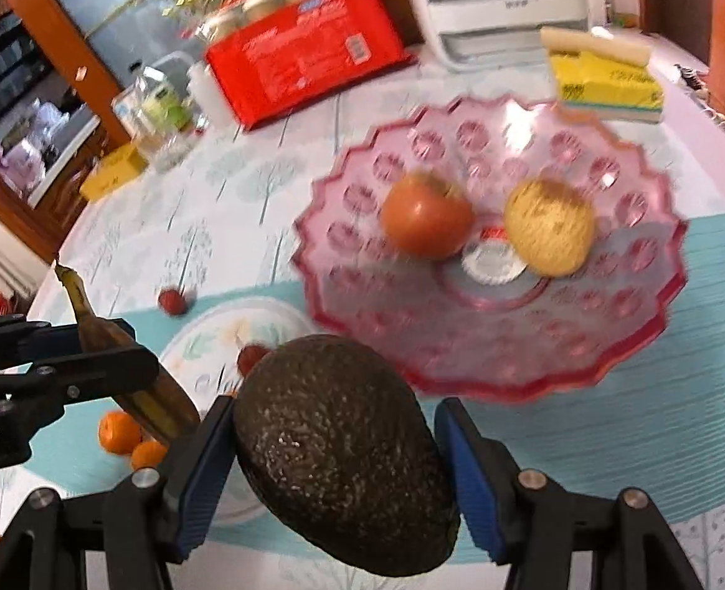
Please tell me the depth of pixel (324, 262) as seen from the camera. 258 millimeters
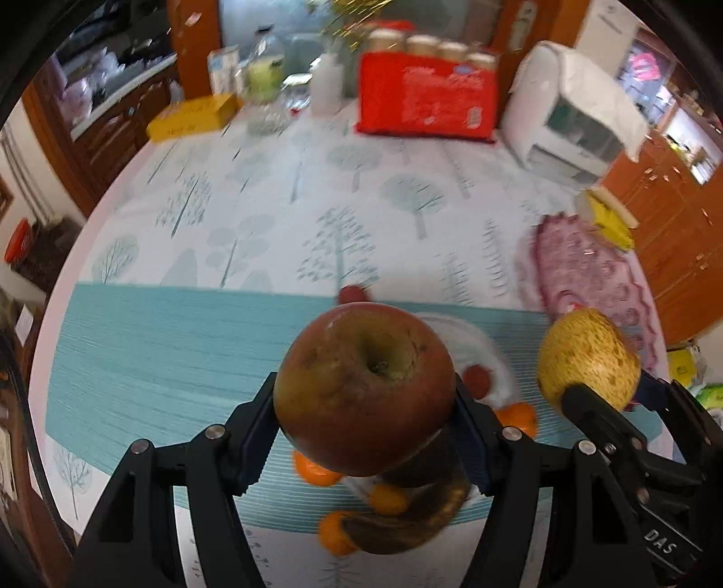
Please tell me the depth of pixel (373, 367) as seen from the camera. 92 millimeters
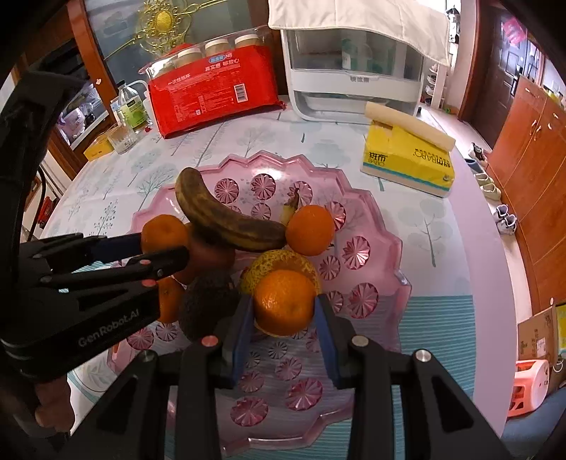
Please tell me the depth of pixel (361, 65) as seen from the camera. 249 millimeters
